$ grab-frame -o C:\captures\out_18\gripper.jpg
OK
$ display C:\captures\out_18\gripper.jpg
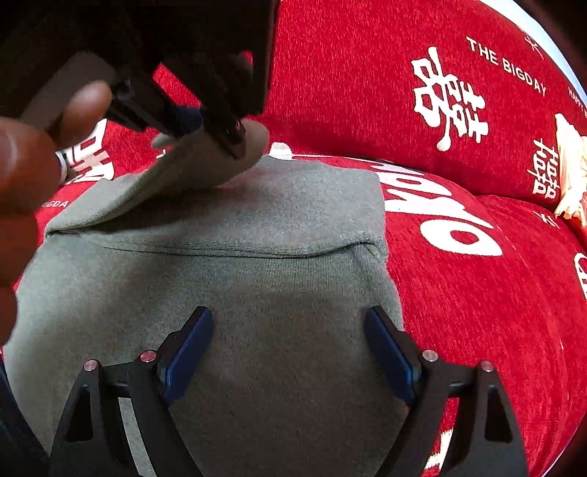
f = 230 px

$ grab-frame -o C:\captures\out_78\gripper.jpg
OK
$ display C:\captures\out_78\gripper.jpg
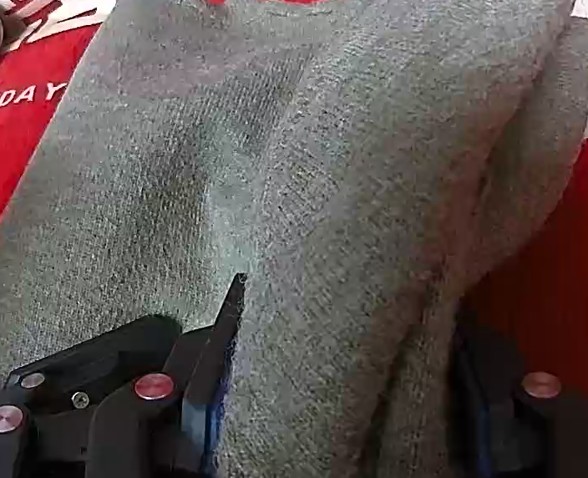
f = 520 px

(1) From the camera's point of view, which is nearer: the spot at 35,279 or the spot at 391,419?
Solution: I'd say the spot at 391,419.
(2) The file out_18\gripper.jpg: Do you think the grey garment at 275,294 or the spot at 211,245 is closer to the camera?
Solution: It looks like the grey garment at 275,294 is nearer.
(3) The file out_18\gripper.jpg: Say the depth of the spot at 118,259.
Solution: The depth is 15.5 cm.
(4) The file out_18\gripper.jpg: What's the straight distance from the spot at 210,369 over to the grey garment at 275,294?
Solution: Close to 5.7 cm.
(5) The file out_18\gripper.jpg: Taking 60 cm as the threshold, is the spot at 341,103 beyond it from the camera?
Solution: nope
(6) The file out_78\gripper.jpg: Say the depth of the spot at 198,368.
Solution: Maybe 9.0 cm.
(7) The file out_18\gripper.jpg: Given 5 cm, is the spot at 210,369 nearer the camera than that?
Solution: nope
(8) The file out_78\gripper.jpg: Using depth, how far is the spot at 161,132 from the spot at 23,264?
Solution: About 6.5 cm, straight-line.
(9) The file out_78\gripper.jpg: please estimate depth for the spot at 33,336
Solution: Approximately 14.3 cm.
